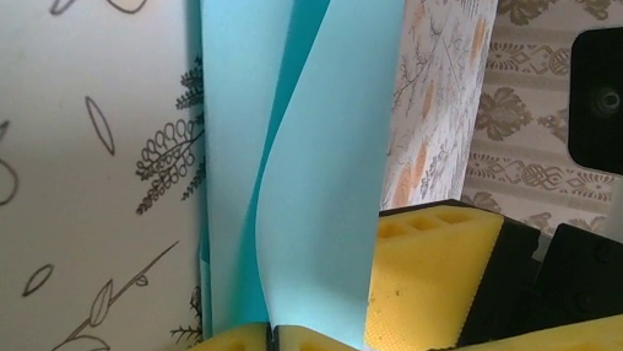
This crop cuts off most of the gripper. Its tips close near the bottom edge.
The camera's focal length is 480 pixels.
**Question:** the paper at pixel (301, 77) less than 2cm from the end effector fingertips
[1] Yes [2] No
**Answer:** [2] No

